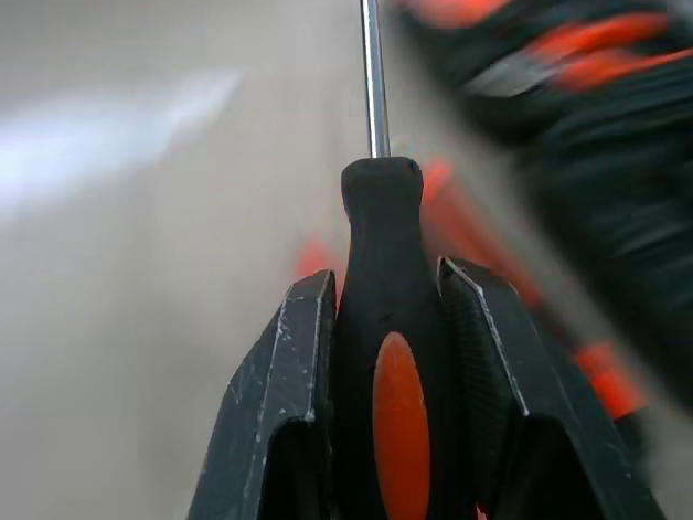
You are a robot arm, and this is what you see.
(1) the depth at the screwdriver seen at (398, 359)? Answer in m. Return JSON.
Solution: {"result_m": 0.072}
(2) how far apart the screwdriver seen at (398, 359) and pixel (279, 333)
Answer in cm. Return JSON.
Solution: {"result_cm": 2.0}
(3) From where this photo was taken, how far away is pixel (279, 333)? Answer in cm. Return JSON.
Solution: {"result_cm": 6.8}
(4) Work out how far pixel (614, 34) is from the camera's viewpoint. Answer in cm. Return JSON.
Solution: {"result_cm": 23.5}
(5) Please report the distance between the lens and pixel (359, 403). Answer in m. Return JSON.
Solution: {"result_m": 0.069}
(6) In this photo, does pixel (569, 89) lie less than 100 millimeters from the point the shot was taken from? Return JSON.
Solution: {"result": false}
